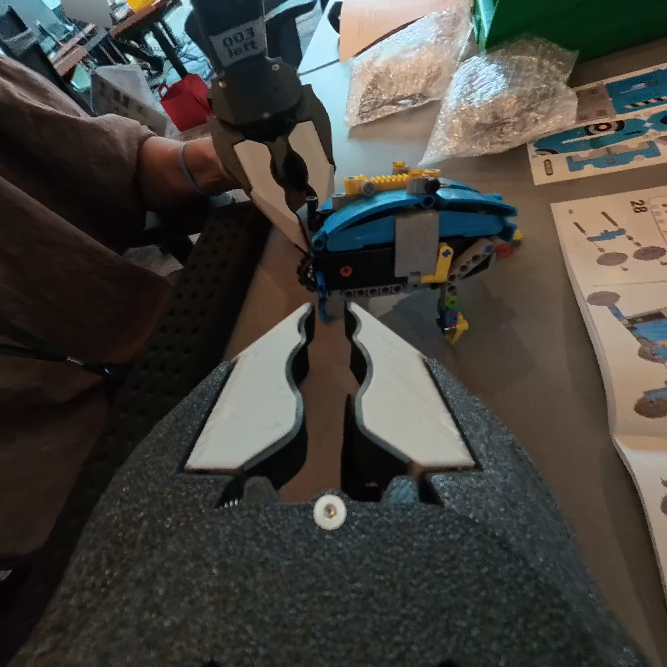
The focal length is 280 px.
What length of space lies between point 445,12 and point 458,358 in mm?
431

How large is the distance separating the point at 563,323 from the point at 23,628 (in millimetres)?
438

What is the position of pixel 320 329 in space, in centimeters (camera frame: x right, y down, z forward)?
(-1.2, -0.4, 25.9)

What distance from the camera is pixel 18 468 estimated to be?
263mm

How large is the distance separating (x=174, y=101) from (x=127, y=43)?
128.2 cm

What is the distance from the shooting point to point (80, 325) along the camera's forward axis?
31.8 centimetres

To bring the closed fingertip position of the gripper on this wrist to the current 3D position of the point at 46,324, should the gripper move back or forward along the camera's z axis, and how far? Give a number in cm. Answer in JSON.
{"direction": "forward", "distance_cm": 14.0}

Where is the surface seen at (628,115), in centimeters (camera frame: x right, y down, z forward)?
(26.1, -19.3, 24.7)

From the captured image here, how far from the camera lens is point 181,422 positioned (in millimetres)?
73

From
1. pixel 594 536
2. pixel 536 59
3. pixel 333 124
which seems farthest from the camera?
pixel 333 124

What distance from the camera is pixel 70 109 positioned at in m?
0.347

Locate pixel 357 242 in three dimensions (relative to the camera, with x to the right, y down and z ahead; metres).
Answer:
(0.014, -0.051, 0.157)

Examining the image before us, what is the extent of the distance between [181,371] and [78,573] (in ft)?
0.792

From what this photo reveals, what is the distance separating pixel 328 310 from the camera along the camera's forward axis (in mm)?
266

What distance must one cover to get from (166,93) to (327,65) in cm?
296.4

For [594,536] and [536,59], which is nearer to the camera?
[594,536]

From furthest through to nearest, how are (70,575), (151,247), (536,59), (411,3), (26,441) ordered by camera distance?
(151,247), (411,3), (26,441), (536,59), (70,575)

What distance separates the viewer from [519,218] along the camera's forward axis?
0.785 ft

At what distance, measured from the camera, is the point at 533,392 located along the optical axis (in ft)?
0.588

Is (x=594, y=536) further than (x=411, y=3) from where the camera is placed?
No

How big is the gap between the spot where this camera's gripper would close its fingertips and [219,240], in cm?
26.1

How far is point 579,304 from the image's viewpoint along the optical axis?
0.615 feet

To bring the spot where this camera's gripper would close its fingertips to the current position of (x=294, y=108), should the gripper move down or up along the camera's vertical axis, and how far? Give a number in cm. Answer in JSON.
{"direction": "up", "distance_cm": 16.1}

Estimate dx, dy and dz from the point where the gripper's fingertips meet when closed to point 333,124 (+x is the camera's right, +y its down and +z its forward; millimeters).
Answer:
(1, -295, 264)

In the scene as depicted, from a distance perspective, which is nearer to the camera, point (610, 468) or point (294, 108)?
point (610, 468)

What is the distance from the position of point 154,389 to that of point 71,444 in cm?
12.9

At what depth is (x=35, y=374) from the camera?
275mm
